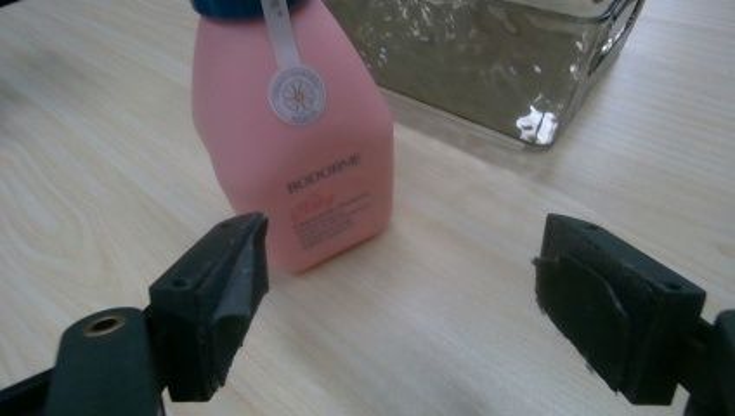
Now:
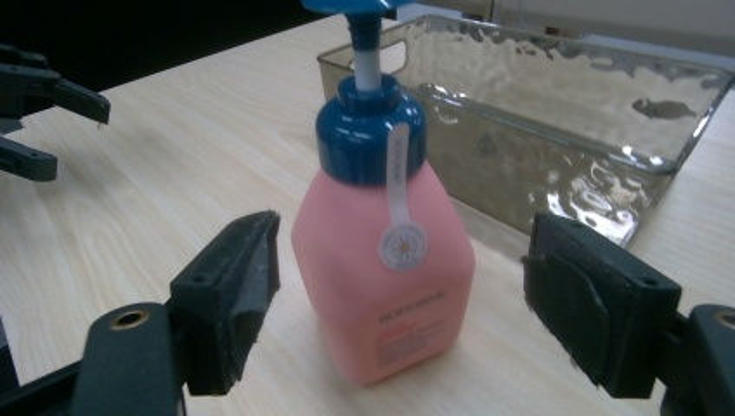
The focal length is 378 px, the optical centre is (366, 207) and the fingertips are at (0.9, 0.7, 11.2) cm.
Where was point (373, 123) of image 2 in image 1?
out of view
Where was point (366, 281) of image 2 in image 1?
[261, 138]
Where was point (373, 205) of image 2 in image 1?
[255, 44]
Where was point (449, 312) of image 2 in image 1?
[371, 185]
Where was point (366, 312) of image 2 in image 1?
[269, 178]
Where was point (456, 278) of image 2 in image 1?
[370, 139]
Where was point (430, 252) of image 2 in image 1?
[331, 103]
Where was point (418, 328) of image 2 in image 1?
[338, 202]
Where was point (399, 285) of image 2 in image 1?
[301, 143]
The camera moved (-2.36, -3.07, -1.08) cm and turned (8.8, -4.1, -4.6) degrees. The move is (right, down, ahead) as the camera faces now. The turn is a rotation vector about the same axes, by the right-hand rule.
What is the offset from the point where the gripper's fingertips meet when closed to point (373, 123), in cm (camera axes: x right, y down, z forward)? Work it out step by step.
In image 1: out of view, so can't triangulate
Depth ≈ 11.5 cm
Right of the camera = (x - centre x) · depth / focal length = (373 - 366) · 11.5 / 378 = 0.2 cm
Down from the camera = (y - centre y) · depth / focal length = (123 - 207) · 11.5 / 378 = -2.6 cm
From the fingertips = (right, down, depth) - fingertips = (0.2, -2.6, 11.5) - (0.9, 0.7, 11.2) = (-0.7, -3.3, 0.3) cm
Between the fingers? no
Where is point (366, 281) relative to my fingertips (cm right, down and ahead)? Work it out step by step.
In image 1: (261, 138)
Lens distortion: small
With the camera's turn undone = (261, 138) rotated by (-8.8, 4.1, 4.6) degrees = (295, 191)
Parallax in y = 191 - 281 = -90 px
Pixels from centre = 191 - 207 = -16 px
Depth = (focal length · move down - pixels from centre · move ahead) / parallax = (378 · (-3.07) - (-16) · (-1.08)) / (-90) = (-1160.46 - 17.28) / (-90) = -1177.74 / (-90) = 13.1 cm
Right of the camera = (x - centre x) · depth / focal length = (366 - 366) · 13.1 / 378 = 0.0 cm
Down from the camera = (y - centre y) · depth / focal length = (281 - 207) · 13.1 / 378 = 2.6 cm
From the fingertips = (right, down, depth) - fingertips = (0.0, 2.6, 13.1) - (0.9, 0.7, 11.2) = (-0.9, 1.9, 1.9) cm
Between the fingers? no
